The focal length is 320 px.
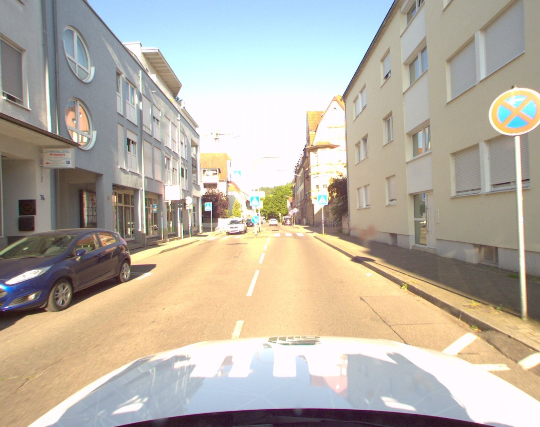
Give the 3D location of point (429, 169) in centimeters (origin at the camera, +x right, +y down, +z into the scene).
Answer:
(543, -146, 1046)

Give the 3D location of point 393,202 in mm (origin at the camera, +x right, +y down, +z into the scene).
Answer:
(5638, -519, 14119)

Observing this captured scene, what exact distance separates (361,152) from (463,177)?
399 inches

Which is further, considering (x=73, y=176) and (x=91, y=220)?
(x=91, y=220)

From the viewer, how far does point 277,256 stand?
41.4ft

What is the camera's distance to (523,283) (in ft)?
18.5

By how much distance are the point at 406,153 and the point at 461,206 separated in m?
4.31

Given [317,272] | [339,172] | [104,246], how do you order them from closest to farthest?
[104,246] < [317,272] < [339,172]

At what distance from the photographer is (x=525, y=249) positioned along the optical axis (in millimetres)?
6390

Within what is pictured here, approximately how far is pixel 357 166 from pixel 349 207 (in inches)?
131

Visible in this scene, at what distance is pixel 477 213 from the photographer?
788cm

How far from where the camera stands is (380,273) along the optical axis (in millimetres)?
8132

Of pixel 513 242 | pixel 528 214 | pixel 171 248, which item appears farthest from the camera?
pixel 171 248

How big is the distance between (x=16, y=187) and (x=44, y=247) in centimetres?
424

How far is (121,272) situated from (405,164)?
10541 mm

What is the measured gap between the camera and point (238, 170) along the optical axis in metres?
31.1

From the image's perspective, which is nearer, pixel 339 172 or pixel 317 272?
pixel 317 272

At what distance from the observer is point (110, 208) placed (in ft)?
51.1

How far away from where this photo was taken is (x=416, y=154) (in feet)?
40.1

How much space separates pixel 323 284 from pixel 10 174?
1035 cm

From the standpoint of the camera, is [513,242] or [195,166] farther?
[195,166]

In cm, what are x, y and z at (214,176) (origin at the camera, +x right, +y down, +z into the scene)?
(-1100, -727, 6474)

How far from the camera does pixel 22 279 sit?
5573mm
